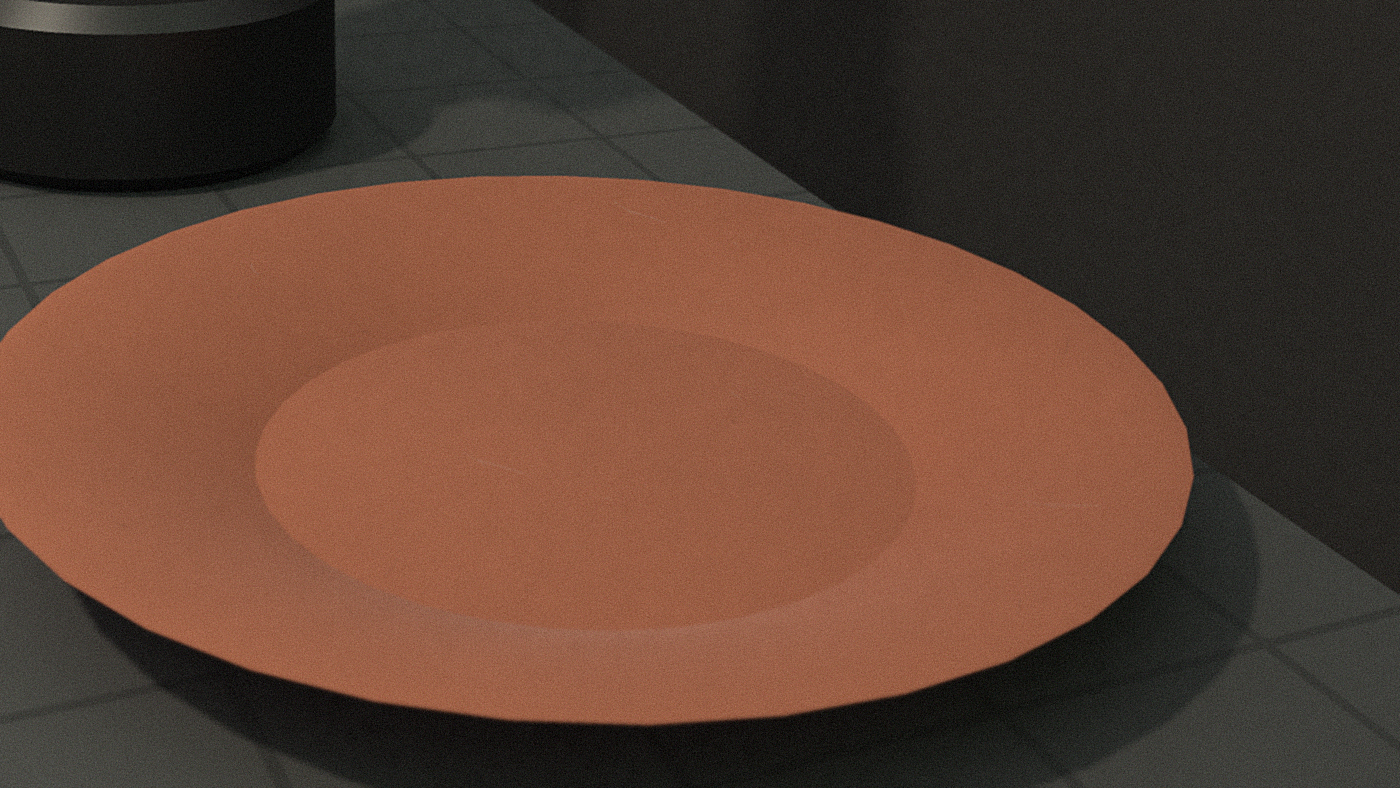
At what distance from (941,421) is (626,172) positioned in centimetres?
12.7

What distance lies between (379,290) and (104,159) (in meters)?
0.078

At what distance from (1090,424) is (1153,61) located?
0.583 feet

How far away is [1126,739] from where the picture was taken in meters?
0.241

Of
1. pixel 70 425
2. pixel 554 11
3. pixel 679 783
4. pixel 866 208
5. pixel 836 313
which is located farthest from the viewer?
pixel 554 11

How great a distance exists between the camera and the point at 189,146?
37.5 centimetres

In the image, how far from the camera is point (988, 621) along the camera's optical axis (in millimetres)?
236

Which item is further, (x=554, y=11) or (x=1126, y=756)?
(x=554, y=11)

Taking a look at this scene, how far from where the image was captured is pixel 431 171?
39.9 centimetres

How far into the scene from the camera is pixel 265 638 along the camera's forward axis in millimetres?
223

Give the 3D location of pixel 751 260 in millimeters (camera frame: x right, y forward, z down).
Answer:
(8, 338, -22)

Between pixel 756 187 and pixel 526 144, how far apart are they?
49 millimetres

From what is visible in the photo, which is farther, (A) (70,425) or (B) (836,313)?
(B) (836,313)

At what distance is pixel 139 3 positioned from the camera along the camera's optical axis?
36.6 centimetres

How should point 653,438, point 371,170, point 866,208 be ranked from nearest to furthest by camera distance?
point 653,438 → point 371,170 → point 866,208

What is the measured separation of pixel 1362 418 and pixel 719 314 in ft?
0.478

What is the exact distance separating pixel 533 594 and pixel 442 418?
0.049 m

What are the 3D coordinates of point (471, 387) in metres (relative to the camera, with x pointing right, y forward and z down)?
(-0.034, 0.305, -0.001)

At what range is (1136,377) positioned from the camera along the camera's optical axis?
296 millimetres

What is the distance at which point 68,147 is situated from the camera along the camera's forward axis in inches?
14.56

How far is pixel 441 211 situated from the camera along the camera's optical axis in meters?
0.343

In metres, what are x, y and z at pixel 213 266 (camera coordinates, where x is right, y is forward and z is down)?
(-0.075, 0.316, -0.020)

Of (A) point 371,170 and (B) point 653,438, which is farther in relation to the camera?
(A) point 371,170
